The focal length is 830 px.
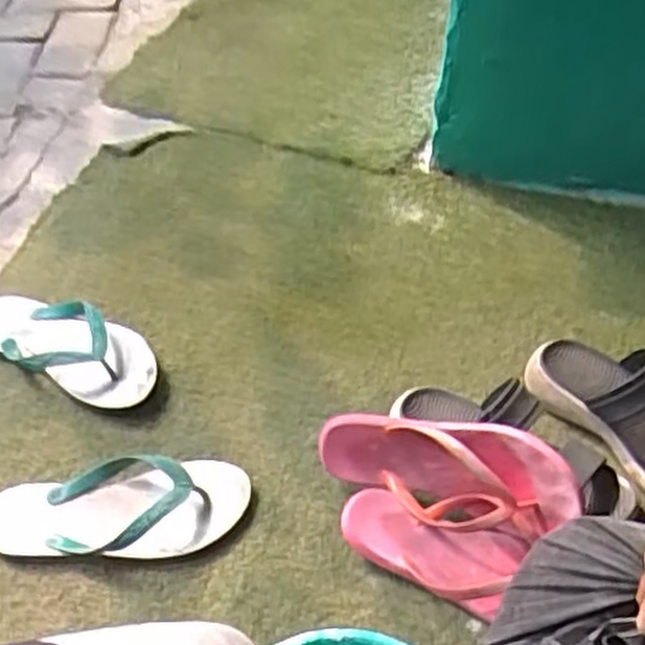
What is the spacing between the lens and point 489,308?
98.5cm

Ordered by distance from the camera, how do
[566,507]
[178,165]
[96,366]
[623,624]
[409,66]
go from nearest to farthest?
[623,624]
[566,507]
[96,366]
[178,165]
[409,66]

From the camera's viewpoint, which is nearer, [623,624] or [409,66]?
[623,624]

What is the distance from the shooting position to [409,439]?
76.8 cm

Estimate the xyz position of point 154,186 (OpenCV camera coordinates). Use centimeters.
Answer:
(-23.4, -18.2, 120.6)

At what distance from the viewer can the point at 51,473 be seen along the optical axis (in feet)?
2.779

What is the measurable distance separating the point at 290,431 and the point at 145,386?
0.166 meters

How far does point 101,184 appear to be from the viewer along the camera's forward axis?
1236mm

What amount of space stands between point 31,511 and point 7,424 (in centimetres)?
13.3

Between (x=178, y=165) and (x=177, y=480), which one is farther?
(x=178, y=165)

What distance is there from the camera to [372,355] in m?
0.937

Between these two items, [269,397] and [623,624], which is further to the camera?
[269,397]

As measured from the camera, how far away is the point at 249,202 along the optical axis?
3.830ft

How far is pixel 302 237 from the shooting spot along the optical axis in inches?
42.76

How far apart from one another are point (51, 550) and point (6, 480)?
116 millimetres

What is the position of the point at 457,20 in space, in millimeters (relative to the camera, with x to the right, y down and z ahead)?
(161, -352, 1069)

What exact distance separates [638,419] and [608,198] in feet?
1.343

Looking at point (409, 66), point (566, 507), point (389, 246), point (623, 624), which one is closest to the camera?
point (623, 624)

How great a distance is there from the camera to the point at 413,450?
30.36 inches

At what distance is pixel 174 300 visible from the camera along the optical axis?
1.030 m

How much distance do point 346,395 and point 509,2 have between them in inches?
20.35

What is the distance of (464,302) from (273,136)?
434 millimetres

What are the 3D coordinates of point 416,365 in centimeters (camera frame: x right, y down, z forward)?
(10.5, 5.0, 93.0)
